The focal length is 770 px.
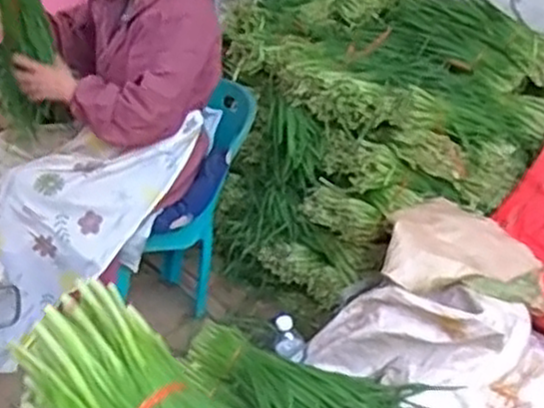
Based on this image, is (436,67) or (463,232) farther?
(436,67)

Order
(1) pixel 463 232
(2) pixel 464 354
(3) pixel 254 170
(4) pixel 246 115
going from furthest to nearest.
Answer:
(3) pixel 254 170 → (4) pixel 246 115 → (1) pixel 463 232 → (2) pixel 464 354

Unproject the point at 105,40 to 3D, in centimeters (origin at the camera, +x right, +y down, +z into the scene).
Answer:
(-39.0, -38.3, 177.7)

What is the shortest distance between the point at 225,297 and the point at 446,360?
75.1cm

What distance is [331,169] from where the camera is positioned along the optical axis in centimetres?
199.9

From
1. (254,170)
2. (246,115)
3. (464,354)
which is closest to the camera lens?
(464,354)

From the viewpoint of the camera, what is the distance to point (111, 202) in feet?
5.442

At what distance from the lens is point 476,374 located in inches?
60.23

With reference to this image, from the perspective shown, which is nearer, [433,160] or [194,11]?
[194,11]

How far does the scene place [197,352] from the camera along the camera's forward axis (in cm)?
166.6

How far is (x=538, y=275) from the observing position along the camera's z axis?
5.988 ft

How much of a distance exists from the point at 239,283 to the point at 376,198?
18.19 inches

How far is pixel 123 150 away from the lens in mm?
1701

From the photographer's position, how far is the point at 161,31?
166.2 cm

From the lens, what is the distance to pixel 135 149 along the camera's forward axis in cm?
168.8

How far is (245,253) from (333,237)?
1.054 ft

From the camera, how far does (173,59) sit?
1.583 meters

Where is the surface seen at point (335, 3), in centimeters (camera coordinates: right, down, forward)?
(18.4, -60.0, 238.0)

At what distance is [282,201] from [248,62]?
1.345 feet

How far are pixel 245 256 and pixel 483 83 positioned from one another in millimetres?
824

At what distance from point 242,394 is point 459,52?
4.095ft

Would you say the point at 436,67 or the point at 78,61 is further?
the point at 436,67

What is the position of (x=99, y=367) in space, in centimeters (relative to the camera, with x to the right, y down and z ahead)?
(-10.4, 9.9, 45.5)
